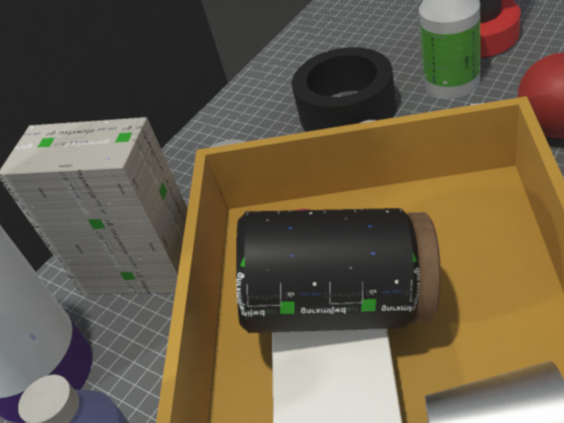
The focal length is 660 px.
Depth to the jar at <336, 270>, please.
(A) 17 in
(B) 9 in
(A)
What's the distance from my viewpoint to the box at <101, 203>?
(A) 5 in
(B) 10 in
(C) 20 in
(C)
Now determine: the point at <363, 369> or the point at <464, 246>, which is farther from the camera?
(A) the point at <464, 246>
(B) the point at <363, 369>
(A)
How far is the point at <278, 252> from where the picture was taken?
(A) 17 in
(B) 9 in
(A)
